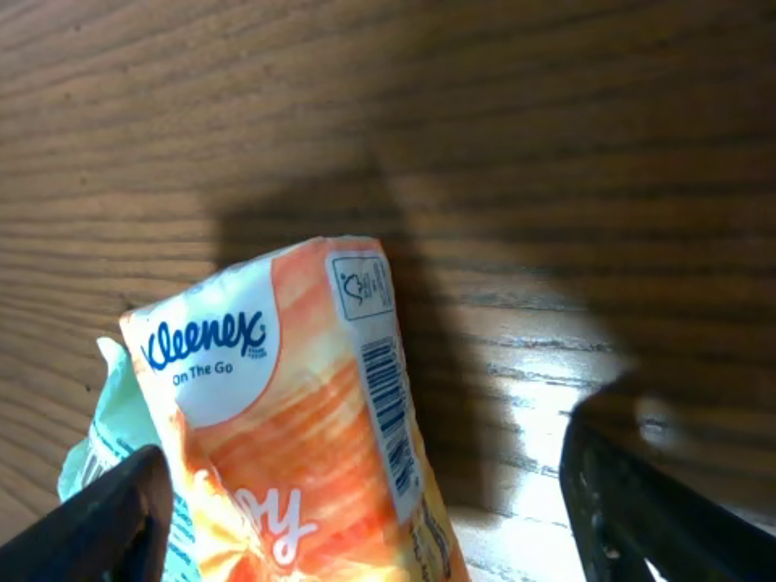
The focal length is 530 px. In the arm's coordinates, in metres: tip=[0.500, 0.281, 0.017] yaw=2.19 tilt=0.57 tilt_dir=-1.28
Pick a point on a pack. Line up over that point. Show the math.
Pack: at (390, 534)
Going straight down, the gripper lands at: (351, 481)
Offset right in the image ≈ 0.013 m
Offset up in the image ≈ 0.001 m
Image right, in the arm's axes = (cos(yaw), sin(yaw)) = (cos(2.19), sin(2.19)) = (-0.580, 0.814)
Image up, in the arm's axes = (-sin(yaw), cos(yaw)) = (-0.814, -0.580)
Move = offset right * image right + offset up * image up = 0.013 * (-0.580, 0.814) + 0.001 * (-0.814, -0.580) = (-0.008, 0.010) m
Target = tip + move = (0.500, 0.281) + (-0.008, 0.010) = (0.492, 0.291) m
Length of the move = sqrt((-0.008)^2 + 0.010^2) = 0.013 m
Already lined up (within 0.02 m)? 0.013 < 0.02, so yes
